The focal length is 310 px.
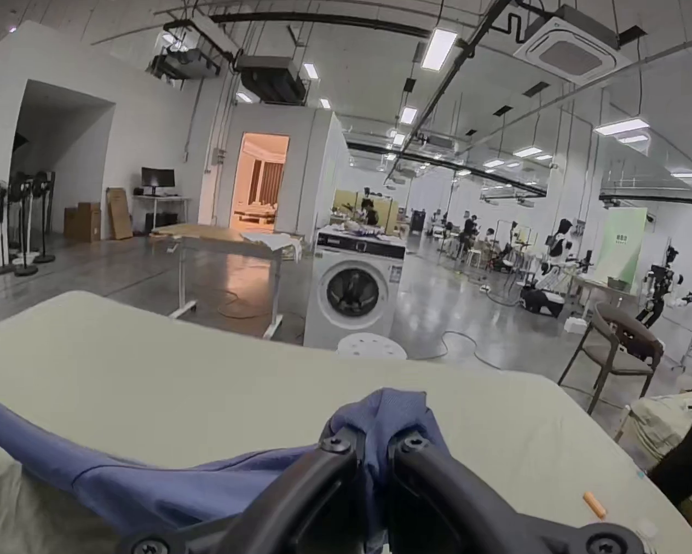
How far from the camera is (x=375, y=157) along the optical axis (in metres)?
7.765

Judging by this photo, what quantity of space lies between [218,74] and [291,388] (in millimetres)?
6839

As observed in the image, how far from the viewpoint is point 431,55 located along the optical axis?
11.579 feet

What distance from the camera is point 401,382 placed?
0.842 meters

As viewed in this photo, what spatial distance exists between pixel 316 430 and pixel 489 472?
37.7 centimetres

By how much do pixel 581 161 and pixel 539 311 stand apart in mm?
3957

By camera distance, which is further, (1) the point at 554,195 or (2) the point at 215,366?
(1) the point at 554,195

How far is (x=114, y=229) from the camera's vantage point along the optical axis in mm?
4346

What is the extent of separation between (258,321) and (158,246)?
333.1 centimetres

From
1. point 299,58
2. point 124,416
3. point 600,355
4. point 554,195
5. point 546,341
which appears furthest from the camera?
point 299,58

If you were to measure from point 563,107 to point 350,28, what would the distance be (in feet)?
17.087

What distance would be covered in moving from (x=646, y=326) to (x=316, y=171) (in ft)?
21.484

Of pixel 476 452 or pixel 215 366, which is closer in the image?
pixel 476 452

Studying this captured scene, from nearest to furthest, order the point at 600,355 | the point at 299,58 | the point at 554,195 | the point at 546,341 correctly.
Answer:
1. the point at 600,355
2. the point at 546,341
3. the point at 554,195
4. the point at 299,58

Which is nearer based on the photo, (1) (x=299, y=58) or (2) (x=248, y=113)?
(2) (x=248, y=113)

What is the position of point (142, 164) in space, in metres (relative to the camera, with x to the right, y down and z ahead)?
(-3.879, -2.114, 4.894)

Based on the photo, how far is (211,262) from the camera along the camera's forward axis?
4.191 m

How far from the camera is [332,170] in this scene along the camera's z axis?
23.741 feet

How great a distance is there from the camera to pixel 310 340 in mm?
2099

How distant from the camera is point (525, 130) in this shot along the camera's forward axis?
7085mm

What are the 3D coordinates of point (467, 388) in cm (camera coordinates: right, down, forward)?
(36.0, 33.5, 84.2)

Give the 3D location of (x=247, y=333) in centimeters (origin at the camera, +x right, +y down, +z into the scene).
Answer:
(-73.6, 40.8, 221.6)

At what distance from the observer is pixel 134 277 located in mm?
2956
